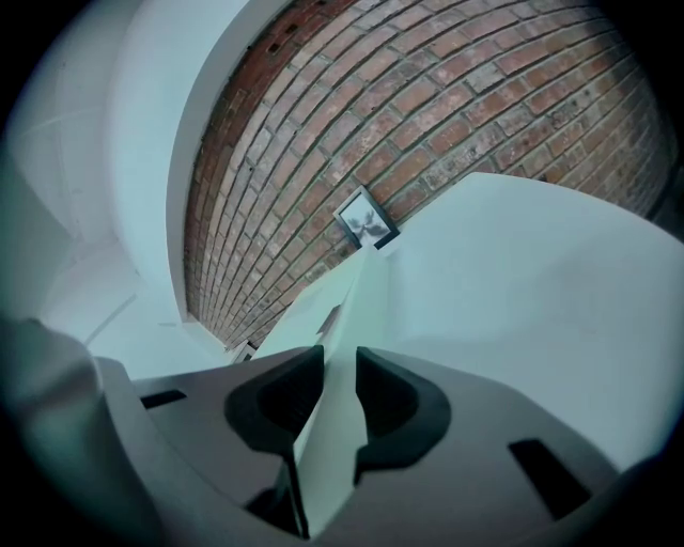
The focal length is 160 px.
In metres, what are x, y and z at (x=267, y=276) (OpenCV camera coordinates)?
(-0.318, 0.026, 0.652)

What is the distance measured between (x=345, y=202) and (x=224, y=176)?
456 mm

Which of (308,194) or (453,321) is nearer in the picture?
(453,321)

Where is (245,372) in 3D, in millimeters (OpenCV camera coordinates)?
(-46, 49, 62)

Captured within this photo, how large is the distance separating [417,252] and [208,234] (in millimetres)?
857

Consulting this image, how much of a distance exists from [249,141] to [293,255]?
0.399m

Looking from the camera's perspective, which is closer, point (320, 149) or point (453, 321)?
point (453, 321)

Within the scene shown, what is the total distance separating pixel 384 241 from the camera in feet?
1.231

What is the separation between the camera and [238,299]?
0.840 m

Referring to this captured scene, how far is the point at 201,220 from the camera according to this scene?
0.595m

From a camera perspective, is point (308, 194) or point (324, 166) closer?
point (324, 166)

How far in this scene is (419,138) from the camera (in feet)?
0.926

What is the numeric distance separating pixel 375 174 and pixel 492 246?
1.022 ft

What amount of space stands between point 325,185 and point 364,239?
18.1cm

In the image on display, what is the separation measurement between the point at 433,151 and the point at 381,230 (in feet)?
0.738

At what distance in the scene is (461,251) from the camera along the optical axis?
16.8cm

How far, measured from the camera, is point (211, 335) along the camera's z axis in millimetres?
1521

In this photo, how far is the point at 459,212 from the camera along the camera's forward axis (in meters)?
0.226

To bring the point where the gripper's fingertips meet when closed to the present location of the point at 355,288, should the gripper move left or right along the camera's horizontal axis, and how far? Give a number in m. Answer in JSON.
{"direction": "right", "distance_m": 0.021}

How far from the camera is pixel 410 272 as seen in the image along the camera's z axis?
0.220 m

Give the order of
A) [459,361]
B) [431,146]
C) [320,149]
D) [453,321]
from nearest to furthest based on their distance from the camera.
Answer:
[459,361] < [453,321] < [431,146] < [320,149]

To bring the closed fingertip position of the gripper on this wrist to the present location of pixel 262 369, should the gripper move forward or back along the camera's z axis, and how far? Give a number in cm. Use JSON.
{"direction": "back", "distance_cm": 3.8}

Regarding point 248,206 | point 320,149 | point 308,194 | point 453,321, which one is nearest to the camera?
point 453,321

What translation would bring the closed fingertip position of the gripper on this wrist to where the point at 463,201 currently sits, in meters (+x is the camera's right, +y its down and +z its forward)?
(0.223, -0.176, 0.130)

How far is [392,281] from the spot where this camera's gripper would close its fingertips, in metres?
0.154

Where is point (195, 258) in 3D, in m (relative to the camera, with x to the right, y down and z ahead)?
(-0.890, -0.073, 0.774)

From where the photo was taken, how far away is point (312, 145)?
13.77 inches
